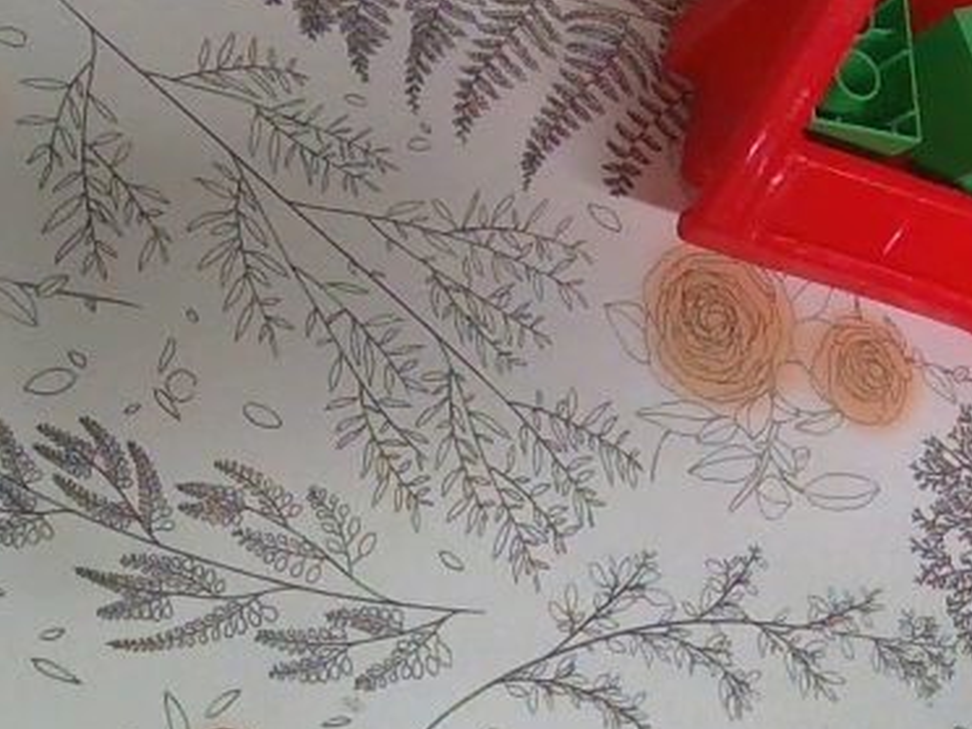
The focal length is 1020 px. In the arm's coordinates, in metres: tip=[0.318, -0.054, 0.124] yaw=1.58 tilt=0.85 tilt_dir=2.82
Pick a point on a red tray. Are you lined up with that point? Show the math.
Red tray: at (871, 228)
Spot straight below the gripper: (282, 609)
Offset right in the image ≈ 0.114 m
Offset up in the image ≈ 0.073 m
Image right, in the arm's axes = (cos(yaw), sin(yaw)) = (cos(1.58), sin(1.58)) = (-0.009, 1.000)
Image up, in the arm's axes = (-sin(yaw), cos(yaw)) = (-1.000, -0.009)
Move = offset right × image right + offset up × image up = 0.114 × (-0.009, 1.000) + 0.073 × (-1.000, -0.009) = (-0.074, 0.113) m
Goal = tip + move = (0.318, -0.054) + (-0.074, 0.113) = (0.244, 0.059) m
Distance to move = √((-0.074)² + 0.113²) = 0.135 m
Lined up (within 0.02 m)? 0.135 ≥ 0.02, so no
